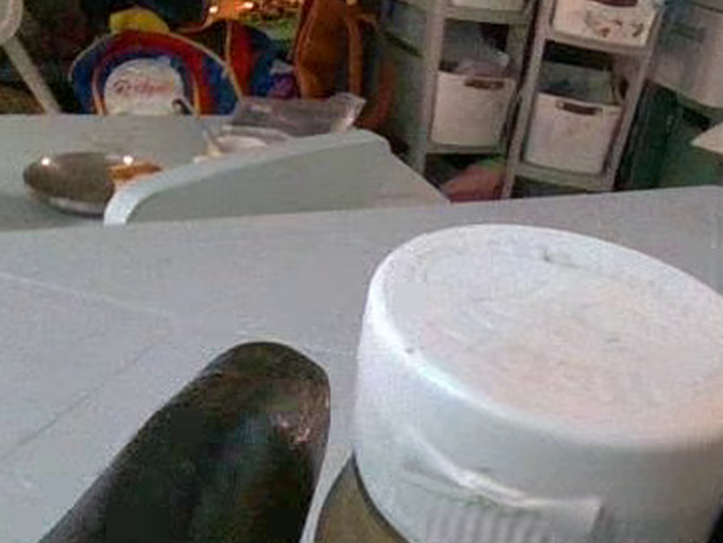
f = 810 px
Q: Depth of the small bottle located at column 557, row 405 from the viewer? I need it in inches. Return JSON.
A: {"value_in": 2.4}
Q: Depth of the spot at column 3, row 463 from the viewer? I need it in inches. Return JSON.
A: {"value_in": 10.0}
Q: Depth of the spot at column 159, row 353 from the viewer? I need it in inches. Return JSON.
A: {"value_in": 12.5}
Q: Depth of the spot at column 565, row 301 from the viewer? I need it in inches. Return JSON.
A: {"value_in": 3.0}
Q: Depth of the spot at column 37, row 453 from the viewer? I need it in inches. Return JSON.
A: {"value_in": 10.2}
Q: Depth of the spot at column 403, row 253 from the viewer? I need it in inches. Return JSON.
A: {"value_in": 3.2}
